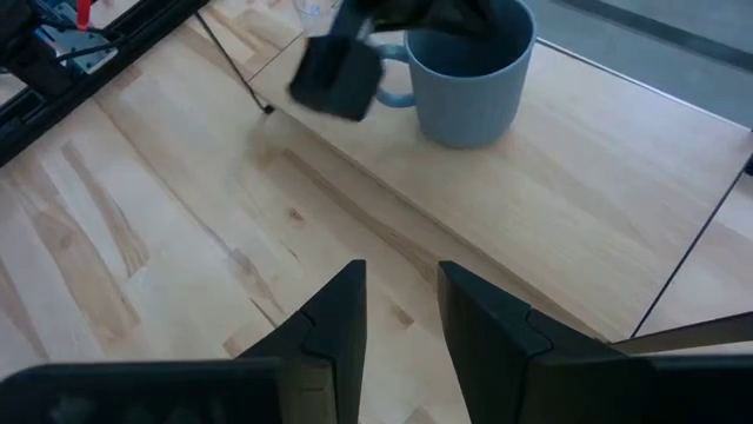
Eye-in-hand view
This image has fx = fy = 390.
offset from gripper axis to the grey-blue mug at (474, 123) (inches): right: 2.4, up: 0.7
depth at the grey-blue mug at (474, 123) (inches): 11.1
